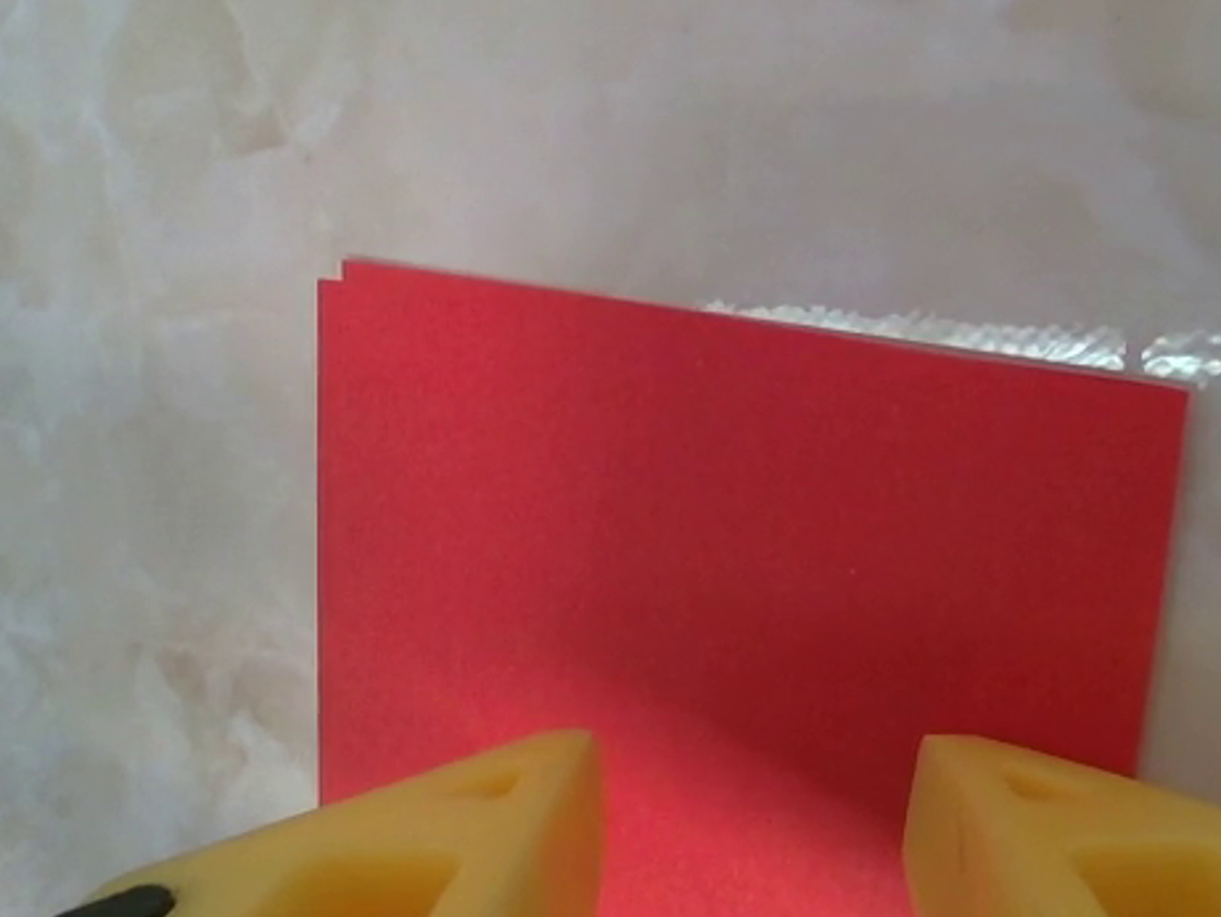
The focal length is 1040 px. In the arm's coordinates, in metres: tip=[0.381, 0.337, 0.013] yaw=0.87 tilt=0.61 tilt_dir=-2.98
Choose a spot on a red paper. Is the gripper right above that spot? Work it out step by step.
Red paper: pixel (765, 553)
Spot straight below the gripper: (796, 755)
Offset right in the picture ≈ -0.003 m
Offset up in the picture ≈ 0.019 m
Picture right, in the arm's axes = (cos(yaw), sin(yaw)) = (cos(0.87), sin(0.87)) = (0.645, 0.764)
Picture up, in the arm's axes = (-sin(yaw), cos(yaw)) = (-0.764, 0.645)
Move = offset right × picture right + offset up × picture up = -0.003 × (0.645, 0.764) + 0.019 × (-0.764, 0.645) = (-0.016, 0.010) m
New position = tip + move = (0.381, 0.337) + (-0.016, 0.010) = (0.365, 0.347) m
Distance to move = √((-0.016)² + 0.010²) = 0.019 m
Lined up (within 0.02 m)? 0.019 < 0.02, so yes
